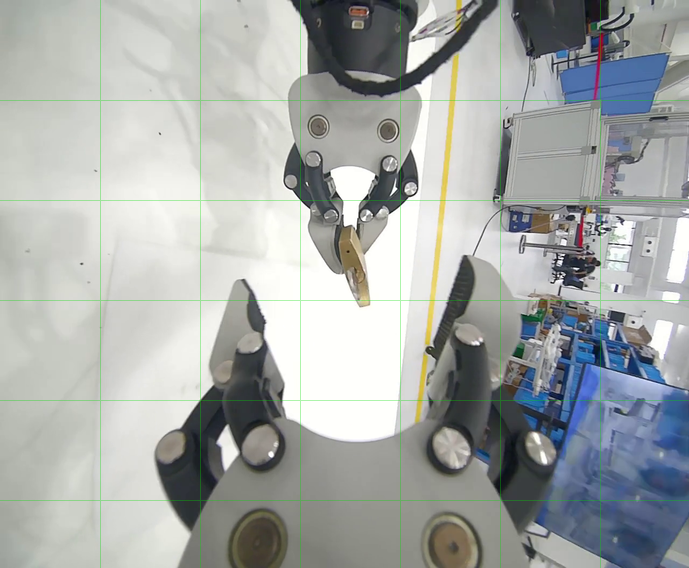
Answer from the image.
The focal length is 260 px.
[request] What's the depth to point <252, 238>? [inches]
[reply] Around 11.0in.
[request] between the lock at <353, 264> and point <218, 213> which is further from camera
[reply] Point <218, 213>.
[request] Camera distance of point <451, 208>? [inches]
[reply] Around 83.4in.
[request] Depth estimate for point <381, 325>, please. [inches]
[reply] Around 18.6in.
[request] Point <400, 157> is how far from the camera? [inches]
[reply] Around 5.7in.
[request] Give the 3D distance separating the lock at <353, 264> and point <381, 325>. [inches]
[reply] Around 13.1in.
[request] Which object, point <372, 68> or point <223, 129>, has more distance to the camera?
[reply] Point <223, 129>.
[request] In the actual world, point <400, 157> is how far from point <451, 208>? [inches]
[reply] Around 86.1in.
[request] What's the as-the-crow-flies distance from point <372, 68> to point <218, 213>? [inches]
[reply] Around 7.6in.
